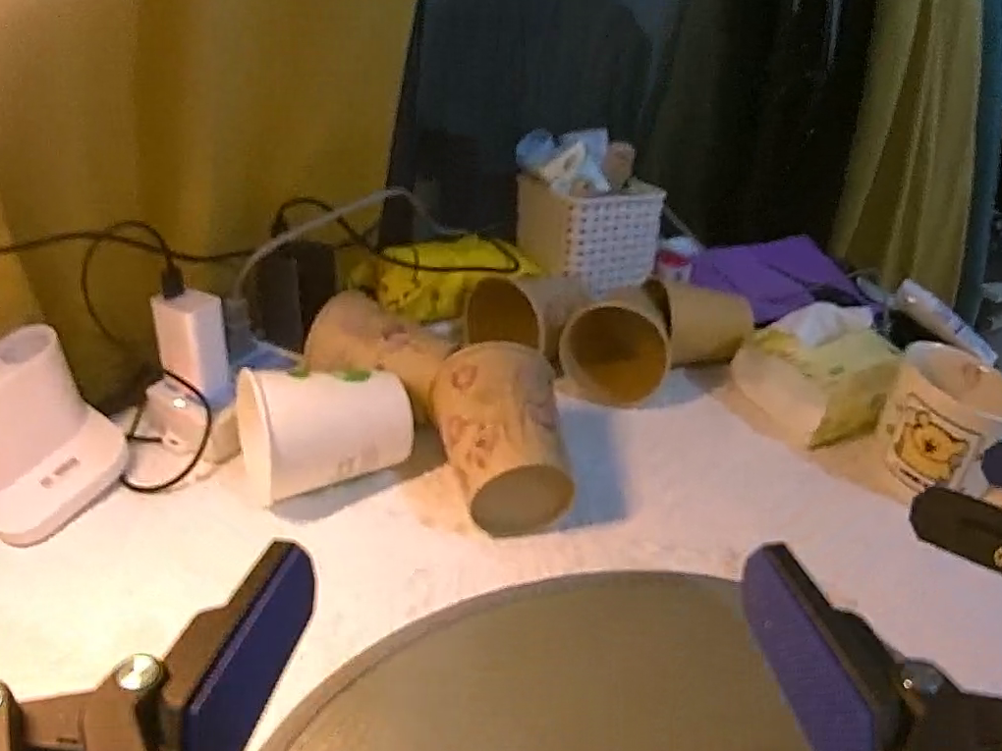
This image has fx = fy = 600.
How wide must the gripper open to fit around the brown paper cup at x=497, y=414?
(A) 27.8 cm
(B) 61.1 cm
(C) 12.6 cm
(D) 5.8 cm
(D)
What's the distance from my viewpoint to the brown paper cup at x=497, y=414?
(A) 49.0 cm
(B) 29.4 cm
(B)
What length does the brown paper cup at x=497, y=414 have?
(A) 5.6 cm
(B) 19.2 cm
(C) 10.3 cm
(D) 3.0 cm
(C)
